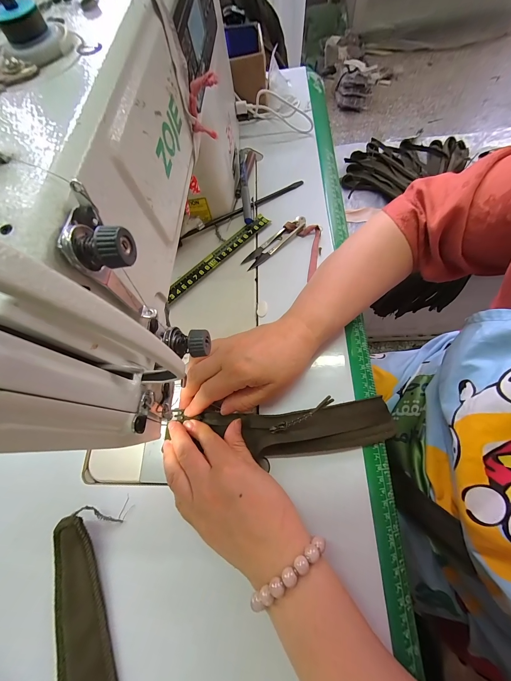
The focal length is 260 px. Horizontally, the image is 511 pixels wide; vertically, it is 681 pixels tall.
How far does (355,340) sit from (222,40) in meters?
0.440

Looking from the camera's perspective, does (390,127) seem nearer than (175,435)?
No

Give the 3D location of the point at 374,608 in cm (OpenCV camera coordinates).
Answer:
(9.1, 20.6, 19.8)

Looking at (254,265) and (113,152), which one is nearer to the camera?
(113,152)

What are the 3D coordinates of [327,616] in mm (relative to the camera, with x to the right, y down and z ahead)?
(46, 174, 163)

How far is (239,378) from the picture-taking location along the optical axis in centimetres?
22.6

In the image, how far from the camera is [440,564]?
12.30 inches

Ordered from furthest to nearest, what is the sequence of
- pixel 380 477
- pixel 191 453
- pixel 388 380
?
1. pixel 388 380
2. pixel 380 477
3. pixel 191 453

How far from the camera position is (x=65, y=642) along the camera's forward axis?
207 mm

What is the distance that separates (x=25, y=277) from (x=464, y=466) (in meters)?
0.310

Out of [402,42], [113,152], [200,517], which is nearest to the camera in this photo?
[113,152]

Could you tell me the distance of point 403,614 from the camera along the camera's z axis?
0.211 metres

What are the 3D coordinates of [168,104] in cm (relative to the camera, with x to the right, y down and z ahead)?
(-5.7, -15.4, 16.9)

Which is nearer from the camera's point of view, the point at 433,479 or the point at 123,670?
the point at 123,670

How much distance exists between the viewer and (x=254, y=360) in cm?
22.8

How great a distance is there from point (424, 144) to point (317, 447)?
95.2 cm

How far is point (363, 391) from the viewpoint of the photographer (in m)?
0.274

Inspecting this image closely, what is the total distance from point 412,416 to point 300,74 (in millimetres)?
644

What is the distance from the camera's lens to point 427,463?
31.0cm

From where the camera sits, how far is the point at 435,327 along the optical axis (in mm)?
1008

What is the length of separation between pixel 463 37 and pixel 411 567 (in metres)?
2.944

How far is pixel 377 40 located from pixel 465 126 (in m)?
1.044

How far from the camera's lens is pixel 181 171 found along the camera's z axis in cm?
18.7
